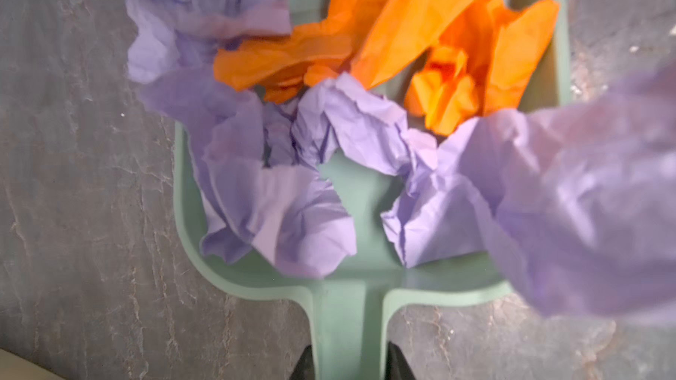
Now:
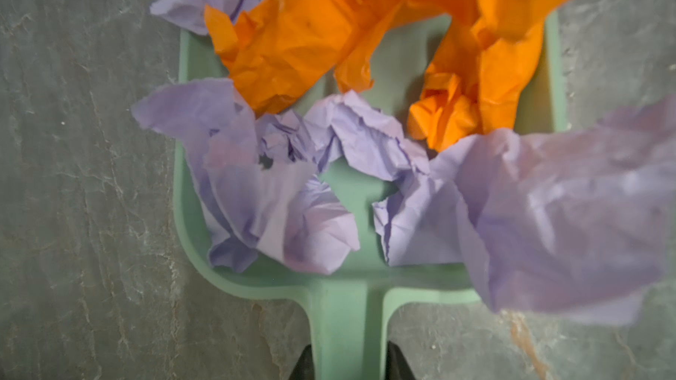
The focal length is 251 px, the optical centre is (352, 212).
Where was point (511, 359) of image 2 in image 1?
out of view
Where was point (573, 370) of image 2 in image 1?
out of view
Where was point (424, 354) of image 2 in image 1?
out of view
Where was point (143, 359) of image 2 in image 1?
[192, 362]
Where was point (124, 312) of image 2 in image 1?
[175, 314]
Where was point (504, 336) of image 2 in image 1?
out of view
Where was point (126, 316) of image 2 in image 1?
[177, 319]
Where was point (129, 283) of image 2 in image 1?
[182, 286]
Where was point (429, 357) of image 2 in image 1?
out of view
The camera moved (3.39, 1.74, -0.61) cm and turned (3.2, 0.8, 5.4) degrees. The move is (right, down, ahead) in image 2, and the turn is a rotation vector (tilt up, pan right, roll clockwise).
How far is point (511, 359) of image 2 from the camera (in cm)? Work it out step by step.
Match in image 1: out of view, so can't triangulate
Depth by eye ≈ 10.9 cm
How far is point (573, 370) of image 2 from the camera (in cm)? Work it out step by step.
Match in image 1: out of view, so can't triangulate
Depth by eye ≈ 10.5 cm
